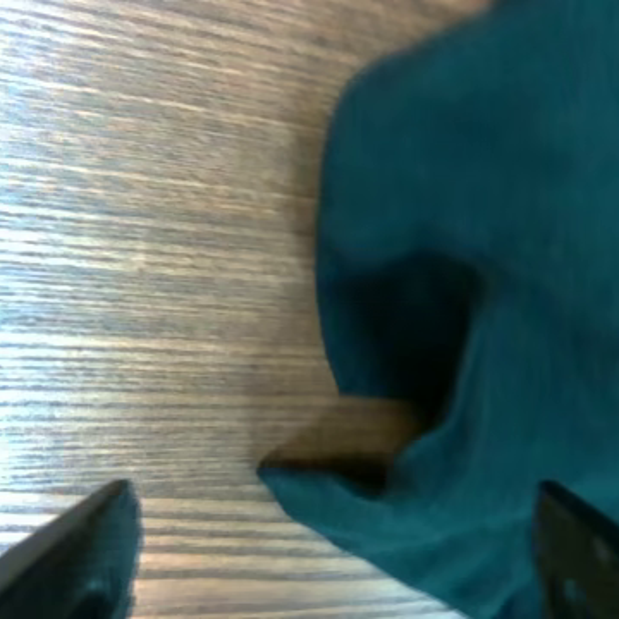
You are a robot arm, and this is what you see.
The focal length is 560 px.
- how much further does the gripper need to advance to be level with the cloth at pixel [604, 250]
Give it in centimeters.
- Still 6.7 centimeters.
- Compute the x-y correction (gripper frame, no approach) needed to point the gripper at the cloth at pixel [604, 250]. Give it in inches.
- It's 2.8 inches to the right and 0.9 inches up.
